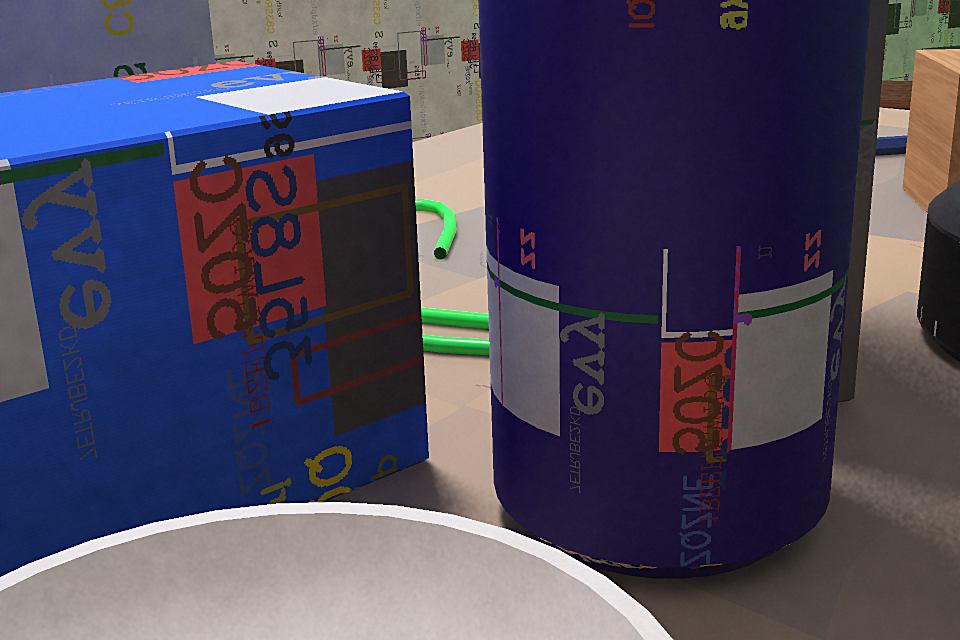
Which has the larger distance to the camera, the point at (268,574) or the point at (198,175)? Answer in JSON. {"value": "point at (198,175)"}
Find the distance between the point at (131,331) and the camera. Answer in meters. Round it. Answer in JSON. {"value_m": 0.19}
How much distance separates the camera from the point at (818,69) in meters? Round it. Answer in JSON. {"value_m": 0.17}
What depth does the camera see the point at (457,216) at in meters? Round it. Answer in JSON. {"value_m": 0.41}
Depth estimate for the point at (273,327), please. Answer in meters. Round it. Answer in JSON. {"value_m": 0.21}
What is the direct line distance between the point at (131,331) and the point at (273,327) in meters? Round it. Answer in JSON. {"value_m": 0.03}
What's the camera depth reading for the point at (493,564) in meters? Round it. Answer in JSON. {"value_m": 0.16}
